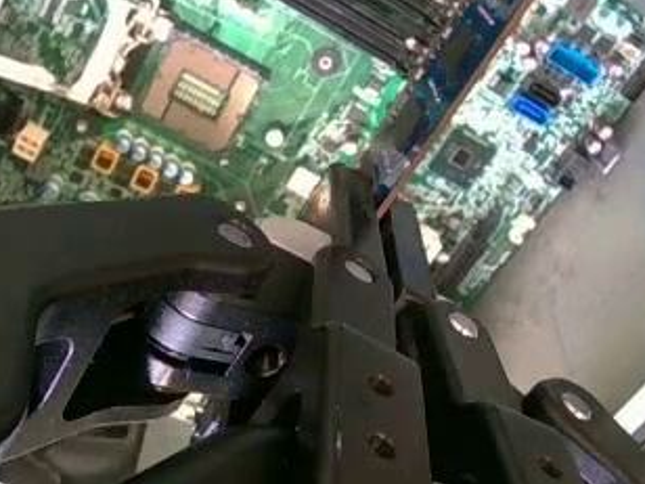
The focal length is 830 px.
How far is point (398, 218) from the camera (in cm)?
15.4
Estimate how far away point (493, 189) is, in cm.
36.6
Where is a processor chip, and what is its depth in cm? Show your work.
Pixel: (199, 93)
Edges: (158, 72), (244, 115)
Span in pixels = √((244 - 158)² + (115 - 72)²) = 96 px
Actual span ≈ 3.9 cm
Distance = focal length × actual span / span in pixels = 830 × 3.9 / 96 = 33.7 cm
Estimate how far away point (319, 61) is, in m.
0.336
